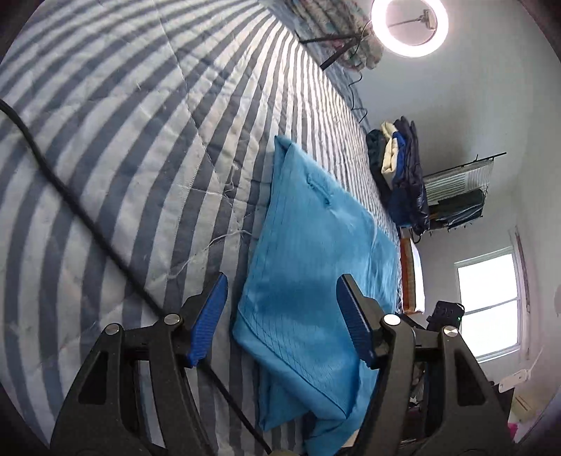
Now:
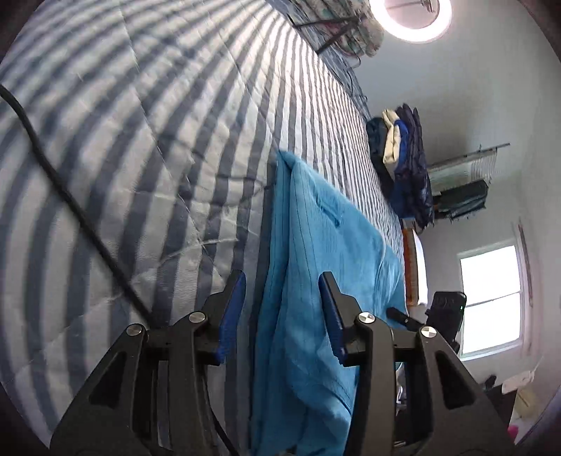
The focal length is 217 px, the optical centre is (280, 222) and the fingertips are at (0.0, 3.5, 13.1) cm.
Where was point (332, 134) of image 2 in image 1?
[336, 147]
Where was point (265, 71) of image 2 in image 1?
[281, 90]
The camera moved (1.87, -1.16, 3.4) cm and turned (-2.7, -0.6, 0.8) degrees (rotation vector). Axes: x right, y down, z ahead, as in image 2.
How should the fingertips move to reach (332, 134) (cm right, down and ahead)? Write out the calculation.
Same point in image 1: (336, 147)
Lens distortion: small
With the camera's turn undone = (336, 147) rotated by (2.7, 0.6, -0.8) degrees = (338, 134)
Parallax in x = 338 - 332 = 6 px, too small to triangulate
Depth ≈ 31.6 cm
Right of the camera ≈ 8.2 cm
Down from the camera ≈ -13.8 cm
From the fingertips = (right, down, depth) - fingertips = (8.2, -13.8, 31.6) - (0.0, 3.5, 13.1) = (8.2, -17.3, 18.5) cm
If I closed now, would that point be between the fingertips? no
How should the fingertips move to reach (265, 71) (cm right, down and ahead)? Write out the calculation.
Same point in image 1: (281, 90)
Lens distortion: too large to triangulate
Depth ≈ 19.9 cm
Right of the camera ≈ -1.7 cm
Down from the camera ≈ -16.8 cm
From the fingertips = (right, down, depth) - fingertips = (-1.7, -16.8, 19.9) - (0.0, 3.5, 13.1) = (-1.7, -20.3, 6.8) cm
If I closed now, would that point be between the fingertips? no
